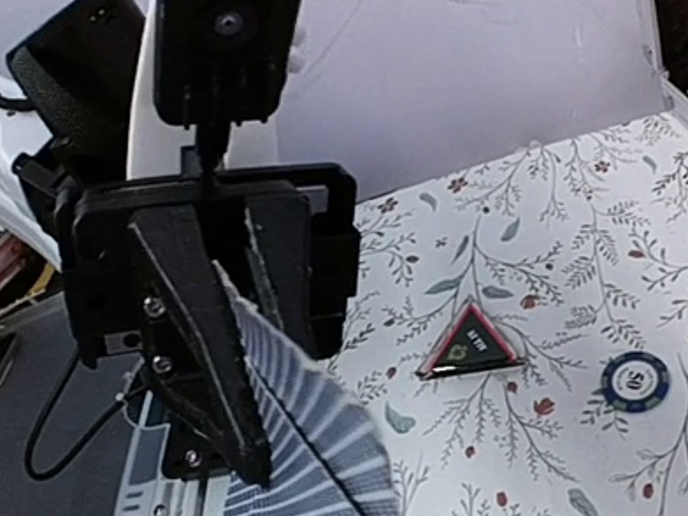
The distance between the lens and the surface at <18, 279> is 0.73 m.
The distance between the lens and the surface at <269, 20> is 0.14 m.
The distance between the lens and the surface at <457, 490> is 0.31 m.
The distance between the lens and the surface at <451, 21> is 0.49 m.
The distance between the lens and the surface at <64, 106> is 0.22 m.
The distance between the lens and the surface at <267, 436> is 0.13 m.
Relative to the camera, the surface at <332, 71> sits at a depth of 0.53 m.
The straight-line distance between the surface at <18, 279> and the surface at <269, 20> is 0.73 m.
